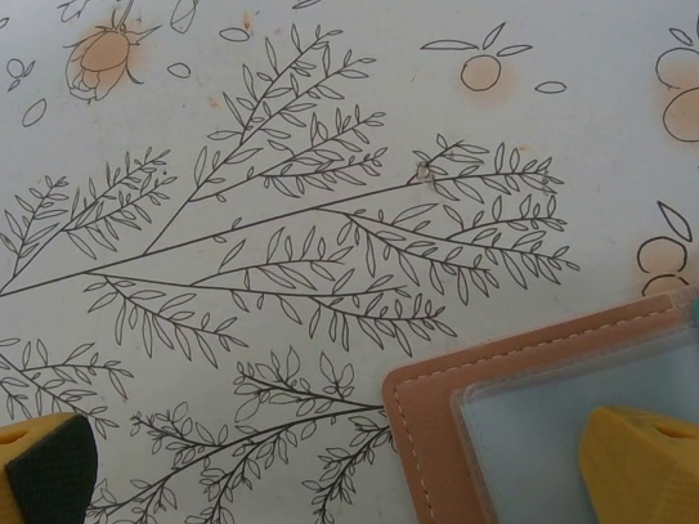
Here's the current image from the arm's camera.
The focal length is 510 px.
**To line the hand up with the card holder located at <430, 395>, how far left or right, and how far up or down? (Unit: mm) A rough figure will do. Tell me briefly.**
Go 19mm to the right and 0mm up.

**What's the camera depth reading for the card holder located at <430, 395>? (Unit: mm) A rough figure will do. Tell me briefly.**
103mm.

